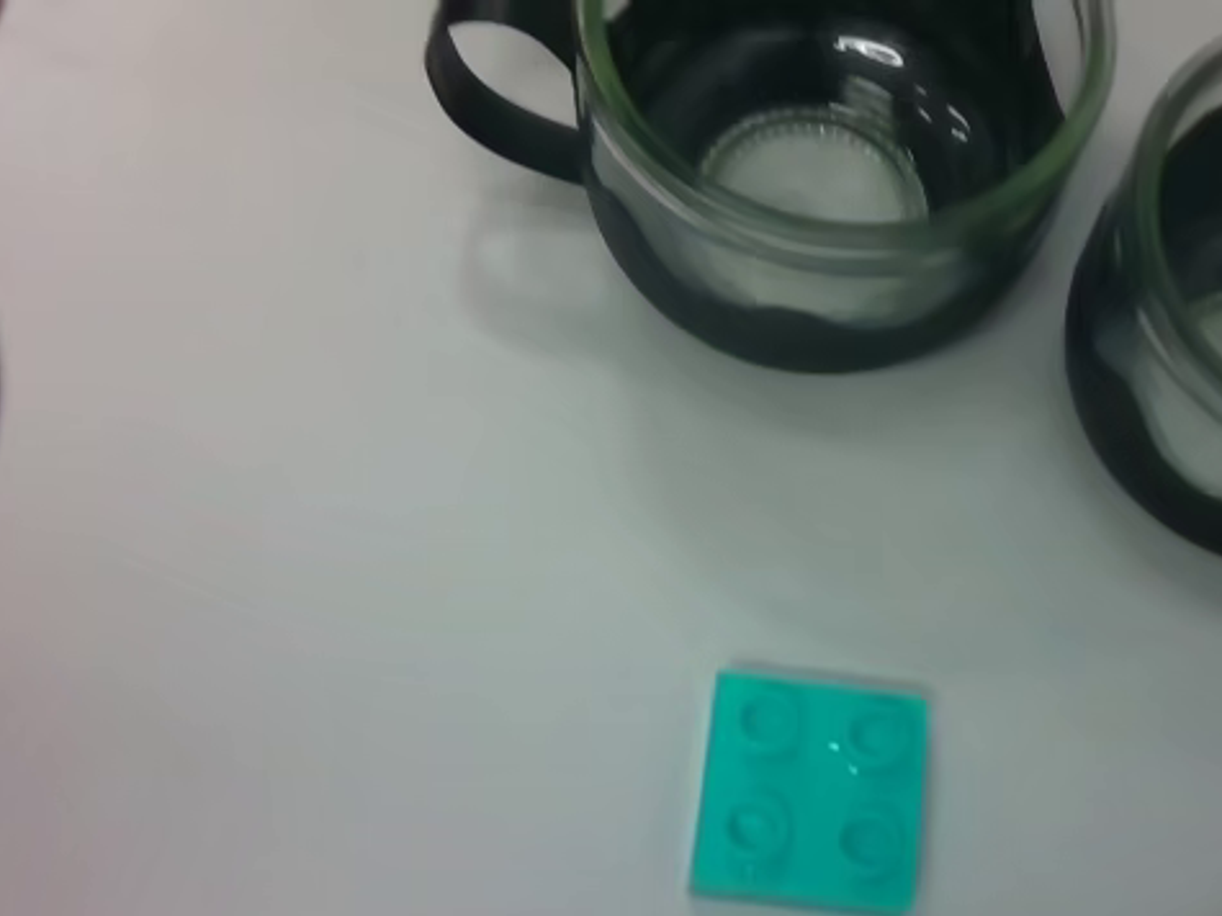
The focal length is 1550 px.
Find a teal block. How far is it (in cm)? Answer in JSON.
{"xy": [809, 791], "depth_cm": 22.4}
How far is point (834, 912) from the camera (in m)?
0.226
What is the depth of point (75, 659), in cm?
22.9
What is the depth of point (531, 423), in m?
0.248
